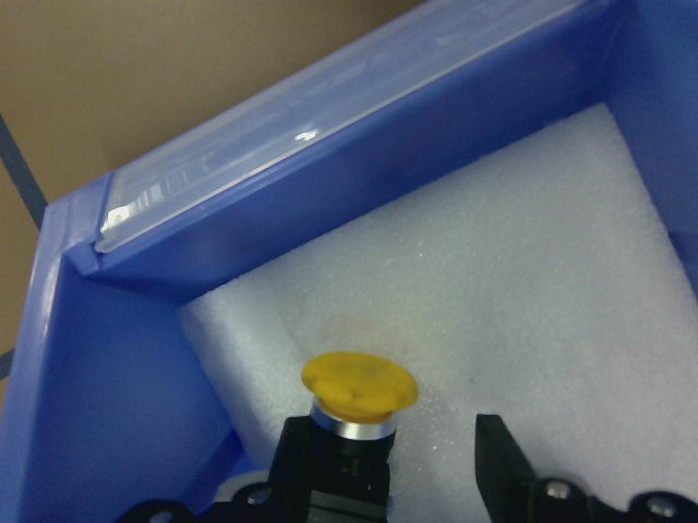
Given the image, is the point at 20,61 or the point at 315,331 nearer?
the point at 315,331

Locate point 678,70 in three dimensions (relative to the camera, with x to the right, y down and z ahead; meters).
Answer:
(0.084, -0.049, 0.130)

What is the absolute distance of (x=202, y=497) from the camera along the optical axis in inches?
6.51

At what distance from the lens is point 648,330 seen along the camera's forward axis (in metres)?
0.178

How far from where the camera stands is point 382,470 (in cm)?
15.7

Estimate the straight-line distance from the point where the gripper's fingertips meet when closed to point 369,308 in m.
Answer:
0.049

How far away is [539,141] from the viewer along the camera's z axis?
0.178 meters

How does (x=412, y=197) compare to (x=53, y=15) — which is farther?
(x=53, y=15)

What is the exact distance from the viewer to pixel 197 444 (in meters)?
0.175

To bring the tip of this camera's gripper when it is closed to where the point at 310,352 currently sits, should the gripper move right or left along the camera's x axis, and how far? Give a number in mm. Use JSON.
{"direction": "left", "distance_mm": 28}

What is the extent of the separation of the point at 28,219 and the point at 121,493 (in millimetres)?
137

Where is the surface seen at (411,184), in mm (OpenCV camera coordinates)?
(21, -27, 180)

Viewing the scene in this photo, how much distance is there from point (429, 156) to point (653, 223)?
8.3cm

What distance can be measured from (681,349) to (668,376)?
1.1 cm

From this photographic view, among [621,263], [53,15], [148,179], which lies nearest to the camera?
[148,179]

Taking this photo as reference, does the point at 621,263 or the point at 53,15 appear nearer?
the point at 621,263

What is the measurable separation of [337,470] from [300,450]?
2.7cm

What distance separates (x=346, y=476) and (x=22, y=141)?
192 mm

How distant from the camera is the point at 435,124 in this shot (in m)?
0.154

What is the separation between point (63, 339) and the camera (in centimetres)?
13.8

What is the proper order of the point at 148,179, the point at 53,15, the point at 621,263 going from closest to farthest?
the point at 148,179 → the point at 621,263 → the point at 53,15

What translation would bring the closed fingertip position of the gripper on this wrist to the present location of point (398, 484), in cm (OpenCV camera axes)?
(0.5, 2.5, 2.8)

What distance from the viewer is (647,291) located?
177 millimetres

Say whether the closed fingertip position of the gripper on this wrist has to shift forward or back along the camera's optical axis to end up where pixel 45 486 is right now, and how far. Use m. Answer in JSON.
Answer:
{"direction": "back", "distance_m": 0.043}

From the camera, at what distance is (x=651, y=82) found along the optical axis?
5.64 inches

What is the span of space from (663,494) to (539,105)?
11.8 cm

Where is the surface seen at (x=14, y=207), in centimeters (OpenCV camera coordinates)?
(-14.7, -2.3, 21.7)
